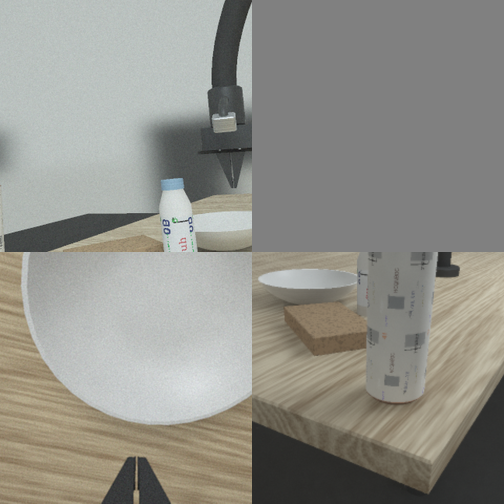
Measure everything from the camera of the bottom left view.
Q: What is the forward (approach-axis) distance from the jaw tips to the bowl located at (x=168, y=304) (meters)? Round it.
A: about 0.08 meters
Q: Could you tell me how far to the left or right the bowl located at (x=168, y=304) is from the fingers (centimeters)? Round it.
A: 2 centimeters to the right
